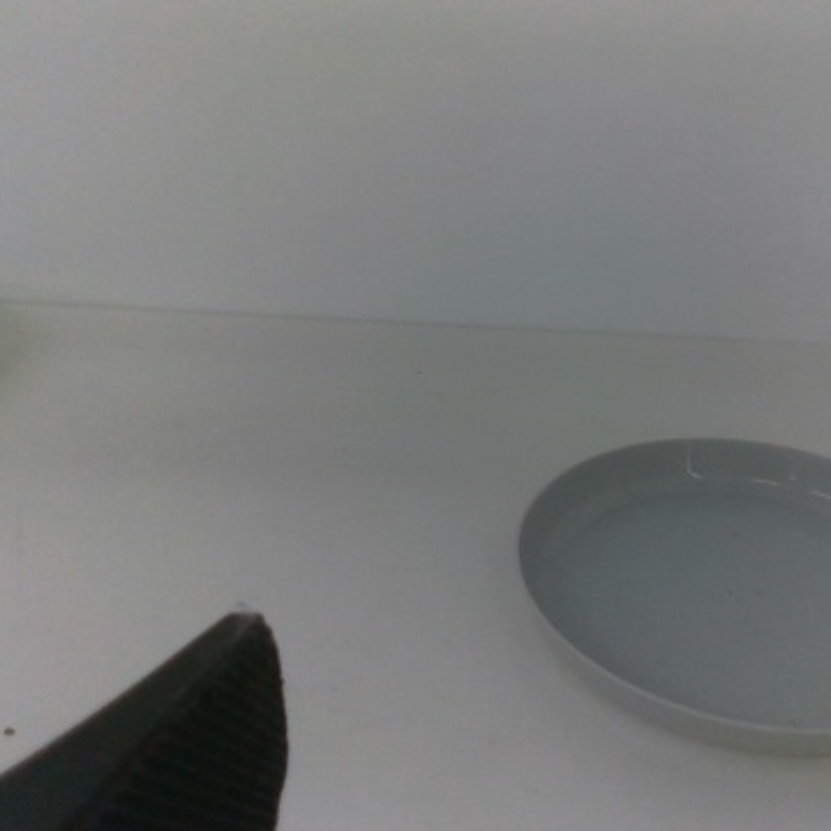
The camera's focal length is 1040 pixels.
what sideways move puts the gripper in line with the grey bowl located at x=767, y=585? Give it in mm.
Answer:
80 millimetres to the right
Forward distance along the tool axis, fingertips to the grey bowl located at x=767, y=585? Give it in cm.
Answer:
26.8 centimetres
